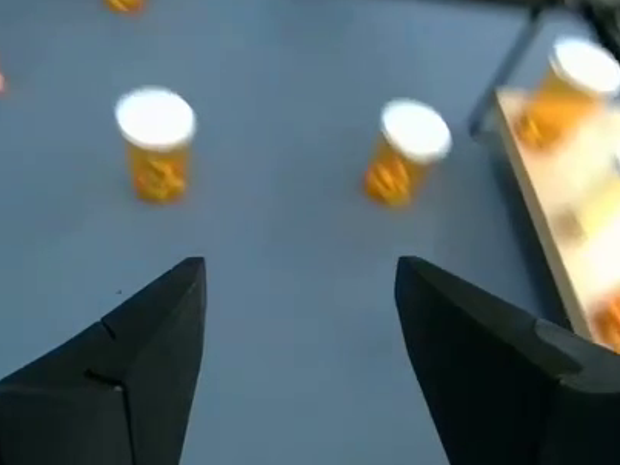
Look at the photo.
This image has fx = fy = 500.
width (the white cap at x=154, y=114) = 4.6 centimetres
